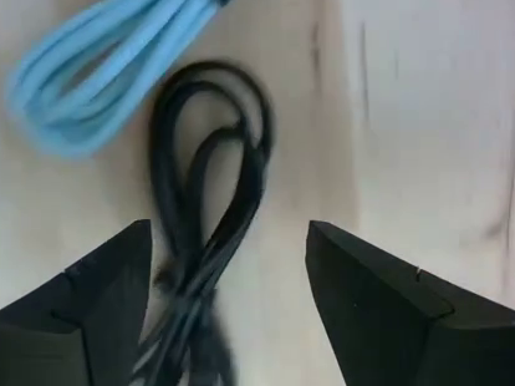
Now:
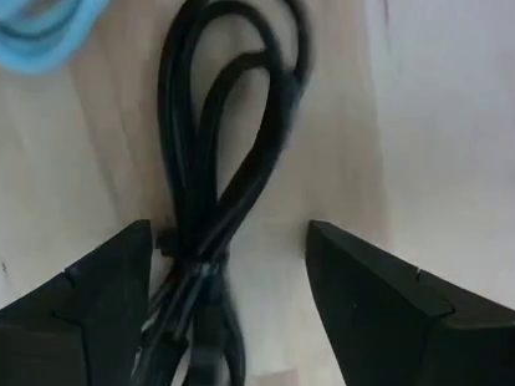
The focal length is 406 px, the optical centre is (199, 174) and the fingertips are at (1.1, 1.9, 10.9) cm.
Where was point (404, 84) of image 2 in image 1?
[379, 155]
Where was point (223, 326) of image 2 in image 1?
[217, 354]
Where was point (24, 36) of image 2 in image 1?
[64, 126]
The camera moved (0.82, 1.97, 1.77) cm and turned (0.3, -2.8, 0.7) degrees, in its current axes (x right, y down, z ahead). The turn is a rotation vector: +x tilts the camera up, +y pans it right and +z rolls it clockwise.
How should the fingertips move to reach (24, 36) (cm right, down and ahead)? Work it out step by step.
Same point in image 1: (64, 126)
Lens distortion: small
Corrected for the turn = (64, 126) rotated by (-0.3, 2.8, -0.7) degrees = (85, 130)
Disparity in y = 130 − 36 = 94 px
Pixels from centre = 130 − 174 = -44 px
Depth = (focal length × move down − pixels from centre × move ahead) ÷ disparity = (406 × 1.97 − (-44) × 1.77) ÷ 94 = (799.82 − (-77.88)) ÷ 94 = 877.7 ÷ 94 = 9.3 cm
Right of the camera = (x − centre x) × depth ÷ focal length = (24 − 199) × 9.3 ÷ 406 = -4.0 cm
Down from the camera = (y − centre y) × depth ÷ focal length = (36 − 174) × 9.3 ÷ 406 = -3.2 cm
From the fingertips = (right, down, depth) − fingertips = (-4.0, -3.2, 9.3) − (1.1, 1.9, 10.9) = (-5.1, -5.1, -1.6) cm
Would closing now pinch that exact spot? no
